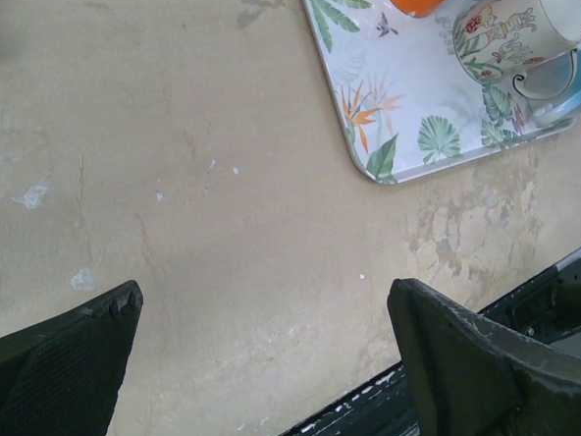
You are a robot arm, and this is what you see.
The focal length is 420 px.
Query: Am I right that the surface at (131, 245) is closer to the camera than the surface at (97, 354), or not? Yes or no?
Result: No.
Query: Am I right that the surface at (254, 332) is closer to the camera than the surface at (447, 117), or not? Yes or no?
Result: Yes.
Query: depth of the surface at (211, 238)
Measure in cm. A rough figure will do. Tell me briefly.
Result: I'd estimate 36 cm.
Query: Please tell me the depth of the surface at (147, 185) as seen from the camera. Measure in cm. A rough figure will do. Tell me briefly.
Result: Close to 34 cm.
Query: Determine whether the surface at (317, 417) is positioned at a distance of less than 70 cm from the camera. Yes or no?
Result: Yes.
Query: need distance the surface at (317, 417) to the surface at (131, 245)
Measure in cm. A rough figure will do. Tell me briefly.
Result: About 22 cm, straight-line.
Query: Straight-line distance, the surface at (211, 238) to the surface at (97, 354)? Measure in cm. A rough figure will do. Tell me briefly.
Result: About 24 cm apart.
